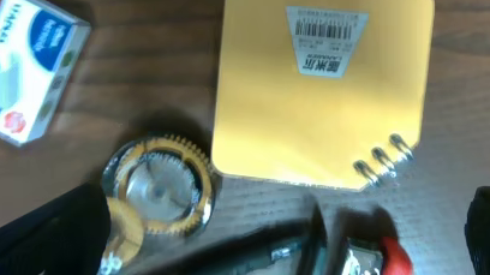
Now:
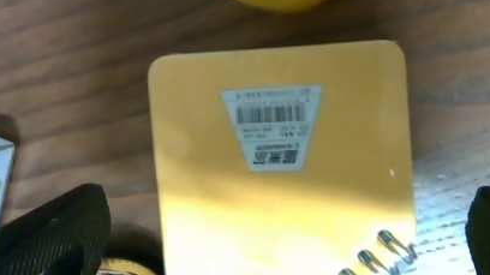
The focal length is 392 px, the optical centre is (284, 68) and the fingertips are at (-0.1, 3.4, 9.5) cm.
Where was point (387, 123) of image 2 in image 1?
[413, 54]
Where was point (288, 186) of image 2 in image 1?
[327, 89]
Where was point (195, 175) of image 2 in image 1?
[253, 69]
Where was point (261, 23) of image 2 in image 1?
out of view
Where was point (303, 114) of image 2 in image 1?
[349, 35]
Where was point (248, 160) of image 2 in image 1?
[299, 64]
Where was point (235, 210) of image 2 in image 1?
[282, 101]
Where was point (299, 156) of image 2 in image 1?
[340, 67]
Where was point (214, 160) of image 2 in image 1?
[271, 59]
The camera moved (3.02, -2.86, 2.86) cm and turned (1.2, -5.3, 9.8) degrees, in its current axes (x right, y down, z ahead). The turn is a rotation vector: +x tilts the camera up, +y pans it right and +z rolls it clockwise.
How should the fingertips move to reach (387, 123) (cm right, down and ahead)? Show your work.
Match in image 1: (413, 54)
Lens distortion: small
Without the rotation = (413, 54) rotated by (-1.2, 5.3, -9.8) degrees = (450, 36)
Shift in y = 36 - 123 = -87 px
Pixels from centre = 36 - 68 = -32 px
Depth = (focal length * move down - pixels from centre * move ahead) / shift = (392 * (-2.86) - (-32) * 2.86) / (-87) = (-1121.12 - (-91.52)) / (-87) = -1029.6 / (-87) = 11.8 cm
Right of the camera = (x - centre x) * depth / focal length = (387 - 284) * 11.8 / 392 = 3.1 cm
Down from the camera = (y - centre y) * depth / focal length = (123 - 68) * 11.8 / 392 = 1.7 cm
From the fingertips = (right, down, depth) - fingertips = (3.1, 1.7, 11.8) - (-0.1, 3.4, 9.5) = (3.2, -1.7, 2.3) cm
Between the fingers? no
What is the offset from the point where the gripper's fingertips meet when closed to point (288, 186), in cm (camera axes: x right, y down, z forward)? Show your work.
Match in image 1: (327, 89)
Lens distortion: small
Without the rotation = (327, 89) rotated by (-1.2, 5.3, -9.8) degrees = (368, 87)
Shift in y = 87 - 186 = -99 px
Pixels from centre = 87 - 68 = 19 px
Depth = (focal length * move down - pixels from centre * move ahead) / shift = (392 * (-2.86) - 19 * 2.86) / (-99) = (-1121.12 - 54.34) / (-99) = -1175.46 / (-99) = 11.9 cm
Right of the camera = (x - centre x) * depth / focal length = (288 - 284) * 11.9 / 392 = 0.1 cm
Down from the camera = (y - centre y) * depth / focal length = (186 - 68) * 11.9 / 392 = 3.6 cm
From the fingertips = (right, down, depth) - fingertips = (0.1, 3.6, 11.9) - (-0.1, 3.4, 9.5) = (0.2, 0.2, 2.4) cm
Between the fingers? no
